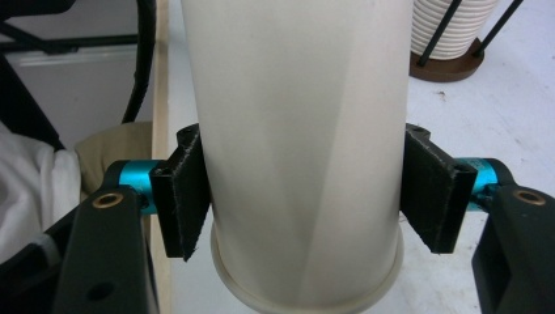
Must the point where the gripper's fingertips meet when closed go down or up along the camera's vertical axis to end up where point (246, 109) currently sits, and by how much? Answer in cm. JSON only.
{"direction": "up", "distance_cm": 1.8}

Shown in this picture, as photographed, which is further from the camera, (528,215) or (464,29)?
(464,29)

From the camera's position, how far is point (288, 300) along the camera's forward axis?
0.088m

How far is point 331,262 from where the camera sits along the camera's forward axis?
0.273 ft

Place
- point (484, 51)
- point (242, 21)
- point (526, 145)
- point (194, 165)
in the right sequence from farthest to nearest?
point (484, 51)
point (526, 145)
point (194, 165)
point (242, 21)

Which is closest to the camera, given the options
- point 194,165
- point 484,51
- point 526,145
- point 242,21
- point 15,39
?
point 242,21

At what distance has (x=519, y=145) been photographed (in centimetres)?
24.2

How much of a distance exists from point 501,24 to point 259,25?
30.4 cm

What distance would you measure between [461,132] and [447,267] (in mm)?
125

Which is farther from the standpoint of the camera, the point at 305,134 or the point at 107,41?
the point at 107,41

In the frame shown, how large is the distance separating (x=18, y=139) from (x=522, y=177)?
49.1 centimetres

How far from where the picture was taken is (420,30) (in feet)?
0.894

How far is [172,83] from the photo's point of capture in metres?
0.281

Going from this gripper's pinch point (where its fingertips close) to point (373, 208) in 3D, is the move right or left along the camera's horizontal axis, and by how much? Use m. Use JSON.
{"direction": "right", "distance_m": 0.019}

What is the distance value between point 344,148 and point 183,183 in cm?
4.6

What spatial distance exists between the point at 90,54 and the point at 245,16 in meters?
1.451

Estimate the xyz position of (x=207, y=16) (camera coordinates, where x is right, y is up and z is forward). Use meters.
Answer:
(-0.016, 0.033, 0.066)

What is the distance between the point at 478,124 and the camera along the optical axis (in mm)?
255

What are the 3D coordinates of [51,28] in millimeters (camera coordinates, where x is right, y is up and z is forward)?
(-1010, 576, 1266)

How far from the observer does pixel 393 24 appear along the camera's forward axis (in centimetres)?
6.7

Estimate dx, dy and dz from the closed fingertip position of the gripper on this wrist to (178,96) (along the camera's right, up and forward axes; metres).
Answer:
(-0.102, 0.064, 0.157)

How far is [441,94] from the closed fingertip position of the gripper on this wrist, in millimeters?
232

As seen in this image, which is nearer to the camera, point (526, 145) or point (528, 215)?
point (528, 215)

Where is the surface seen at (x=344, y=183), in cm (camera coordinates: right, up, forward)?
(1.8, -0.7, 7.6)

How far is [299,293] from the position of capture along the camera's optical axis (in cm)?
8.7

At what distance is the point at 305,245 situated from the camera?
3.19 inches

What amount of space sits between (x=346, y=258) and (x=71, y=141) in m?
1.157
